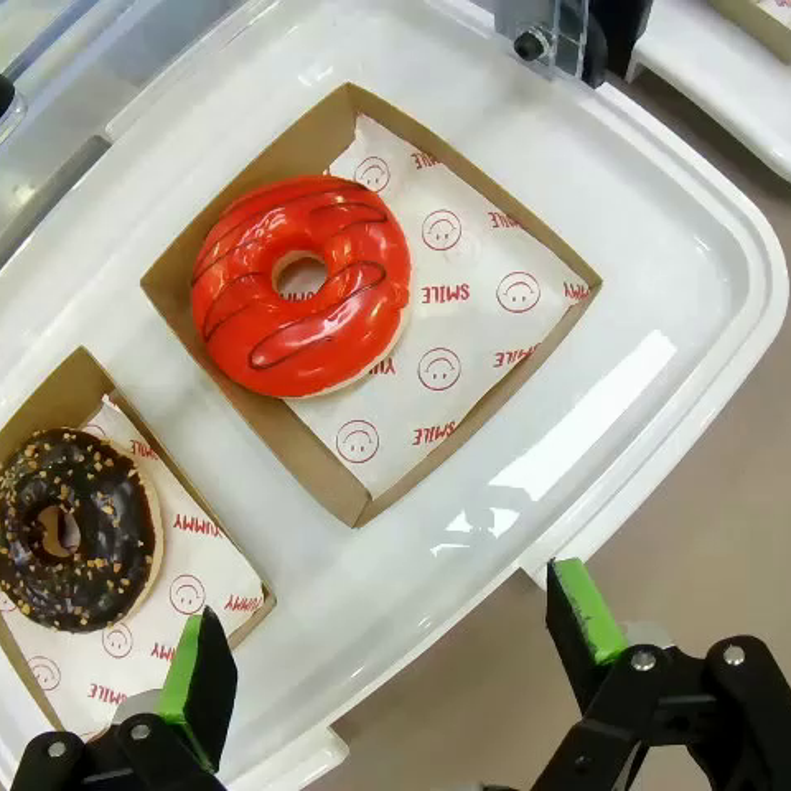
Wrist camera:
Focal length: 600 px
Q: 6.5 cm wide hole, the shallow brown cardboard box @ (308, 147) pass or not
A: no
